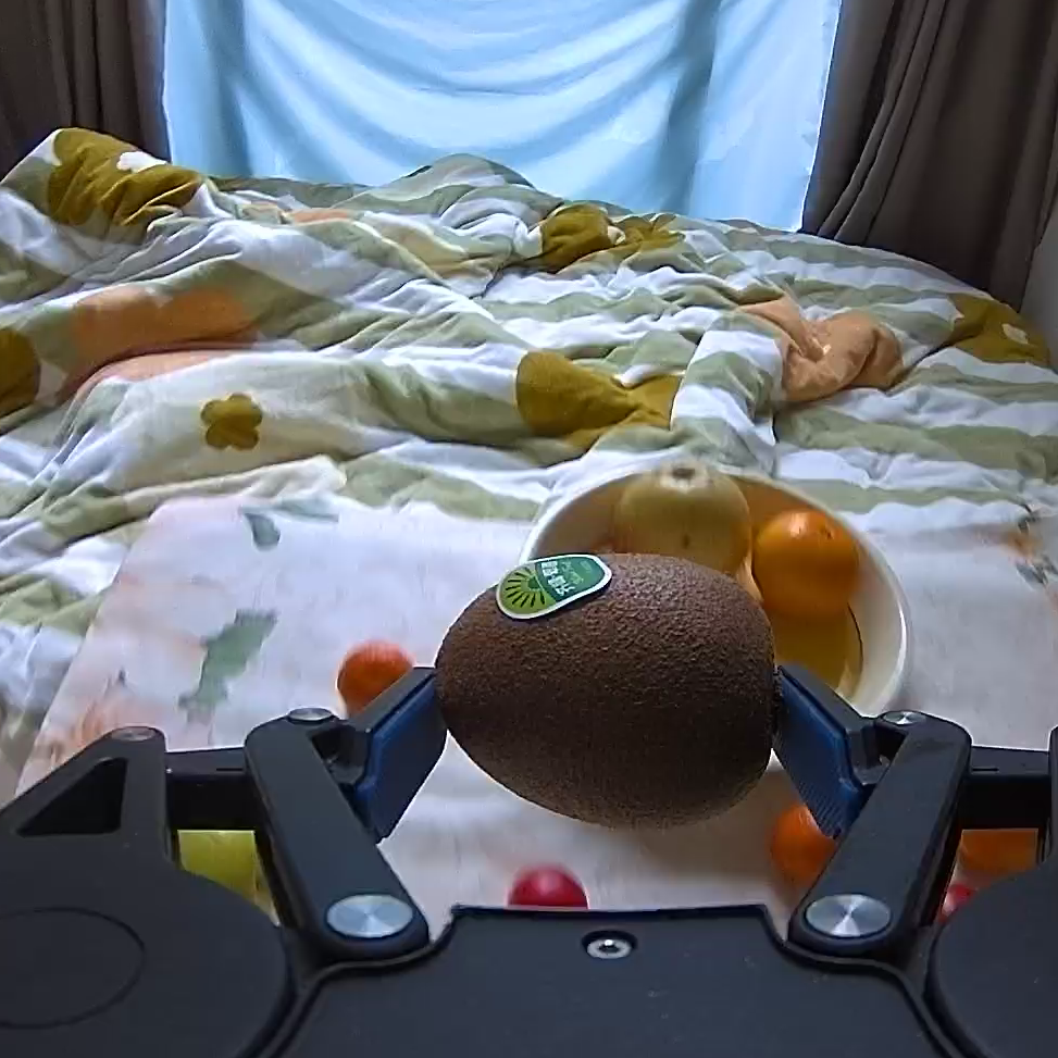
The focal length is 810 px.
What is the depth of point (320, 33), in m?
1.30
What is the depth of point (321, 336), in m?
0.90
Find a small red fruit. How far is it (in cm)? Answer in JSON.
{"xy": [538, 884], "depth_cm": 28.1}
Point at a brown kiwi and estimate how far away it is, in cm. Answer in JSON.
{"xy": [629, 708], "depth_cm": 12.0}
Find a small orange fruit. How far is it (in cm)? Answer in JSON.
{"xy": [804, 556], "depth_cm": 40.1}
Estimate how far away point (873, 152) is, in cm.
133.2
